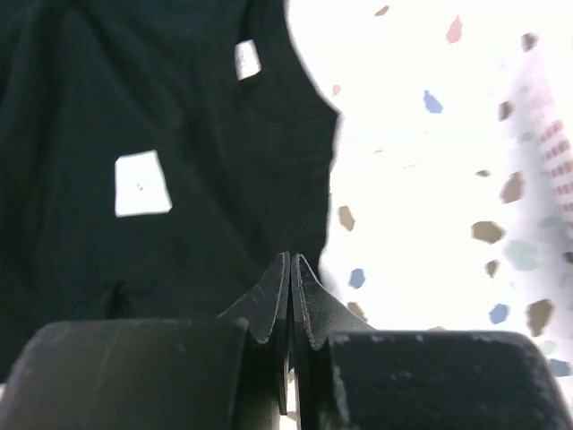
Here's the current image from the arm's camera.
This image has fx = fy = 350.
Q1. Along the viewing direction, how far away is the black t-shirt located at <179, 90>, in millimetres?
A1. Depth: 286 mm.

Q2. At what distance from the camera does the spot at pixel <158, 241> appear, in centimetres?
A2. About 28.9 cm.

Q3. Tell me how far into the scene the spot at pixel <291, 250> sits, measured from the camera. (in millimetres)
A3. It's about 270 mm away.

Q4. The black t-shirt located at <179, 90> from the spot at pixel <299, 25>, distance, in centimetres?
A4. They're about 10.8 cm apart.

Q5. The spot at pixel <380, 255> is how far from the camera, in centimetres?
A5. 25.9 cm from the camera.

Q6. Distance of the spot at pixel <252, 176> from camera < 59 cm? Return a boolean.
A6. true

